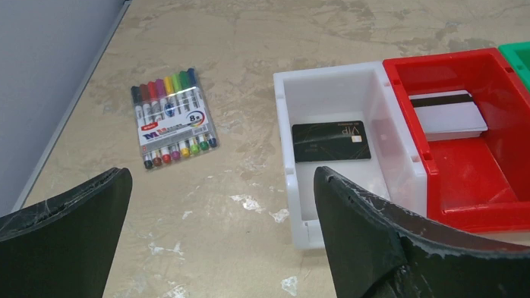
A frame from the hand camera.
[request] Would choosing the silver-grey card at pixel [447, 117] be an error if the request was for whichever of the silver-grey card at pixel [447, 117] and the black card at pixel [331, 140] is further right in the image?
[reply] no
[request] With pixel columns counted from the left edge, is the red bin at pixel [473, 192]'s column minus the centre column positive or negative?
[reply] positive
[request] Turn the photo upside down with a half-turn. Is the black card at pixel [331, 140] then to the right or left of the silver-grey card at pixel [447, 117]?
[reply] right
